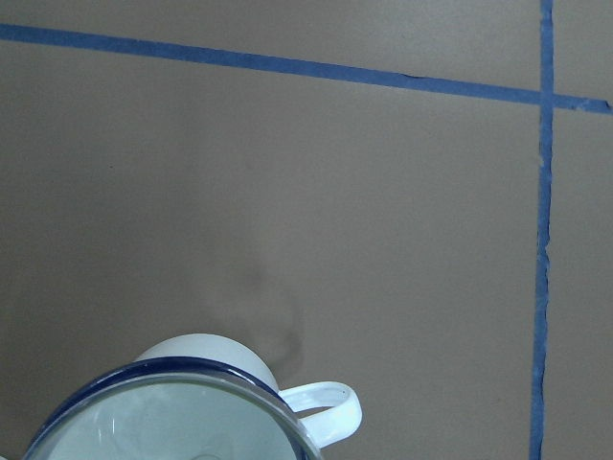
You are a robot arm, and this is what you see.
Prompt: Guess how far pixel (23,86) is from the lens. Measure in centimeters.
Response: 25.6 cm.

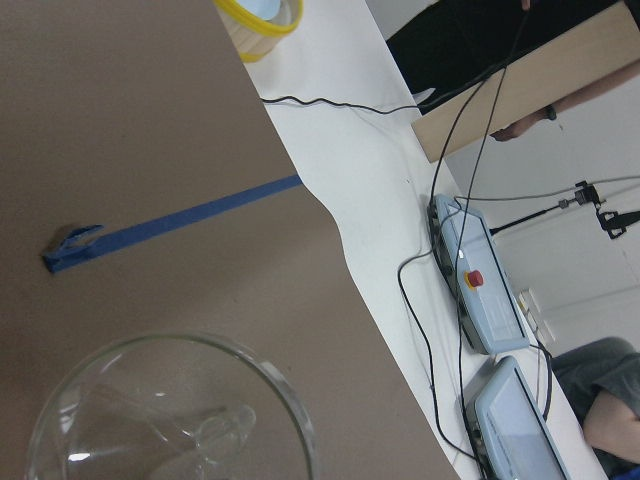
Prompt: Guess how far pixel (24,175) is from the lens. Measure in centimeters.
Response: 22.6 cm.

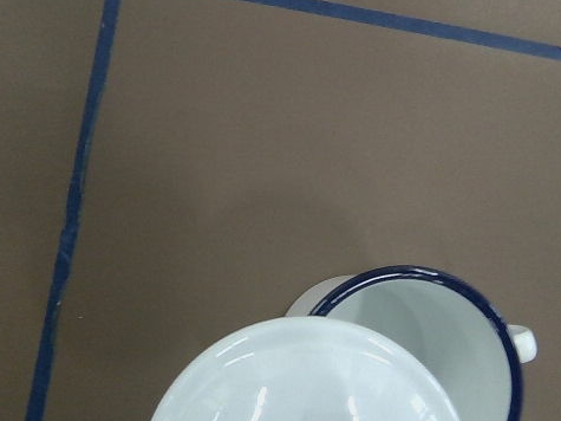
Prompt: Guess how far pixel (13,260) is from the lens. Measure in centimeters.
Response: 32.1 cm.

